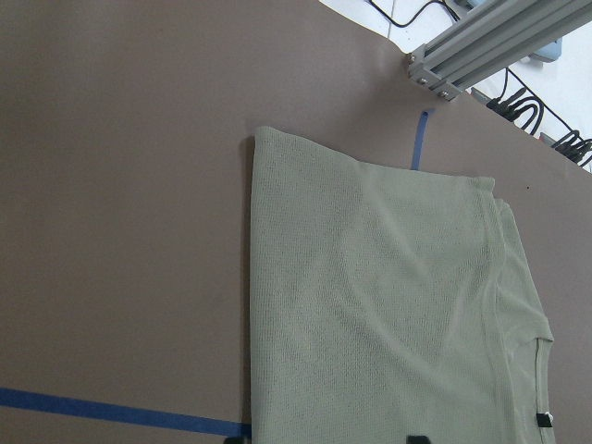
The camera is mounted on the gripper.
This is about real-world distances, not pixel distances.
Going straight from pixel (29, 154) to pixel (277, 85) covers 8 in.
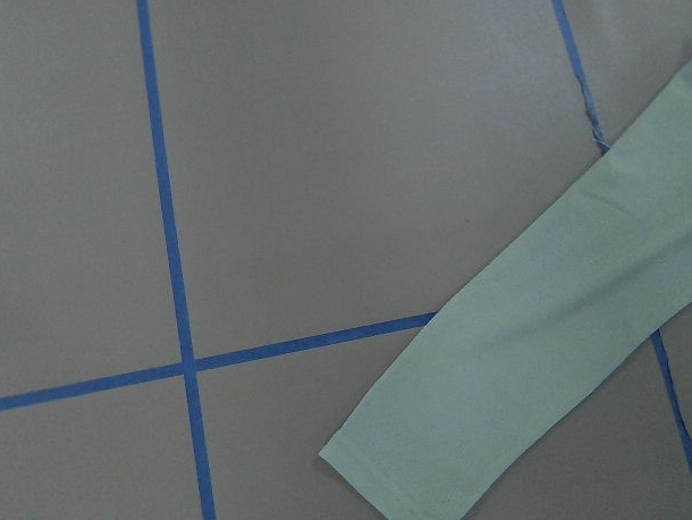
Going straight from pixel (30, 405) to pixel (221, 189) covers 9 in.
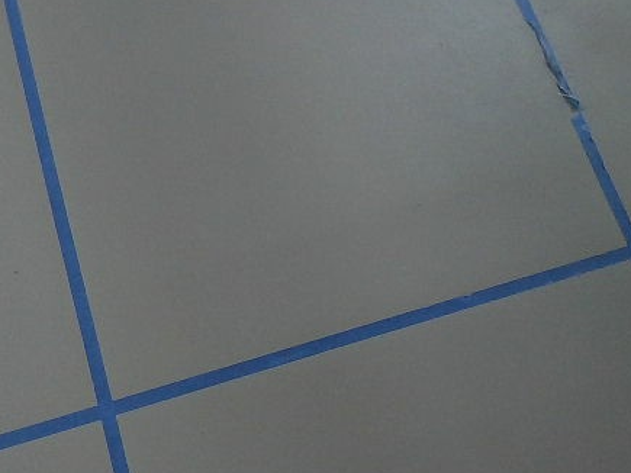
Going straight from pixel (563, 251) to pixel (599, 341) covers 3 in.
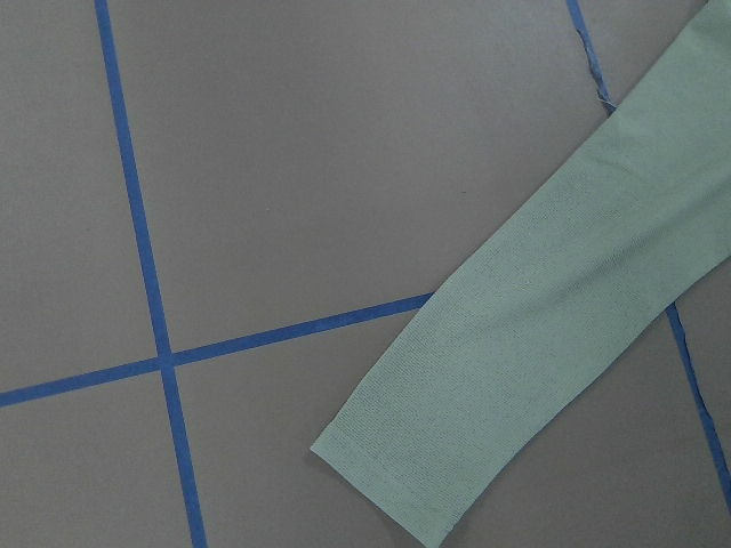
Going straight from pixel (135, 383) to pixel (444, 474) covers 10 in.
